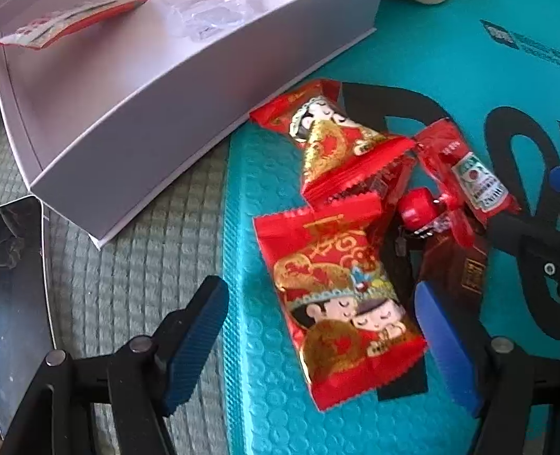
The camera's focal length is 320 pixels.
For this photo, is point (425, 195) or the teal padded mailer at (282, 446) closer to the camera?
the teal padded mailer at (282, 446)
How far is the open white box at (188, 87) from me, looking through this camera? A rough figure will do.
0.11m
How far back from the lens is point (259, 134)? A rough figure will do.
0.16m
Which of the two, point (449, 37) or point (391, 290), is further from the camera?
point (449, 37)
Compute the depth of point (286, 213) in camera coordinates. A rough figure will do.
0.13m
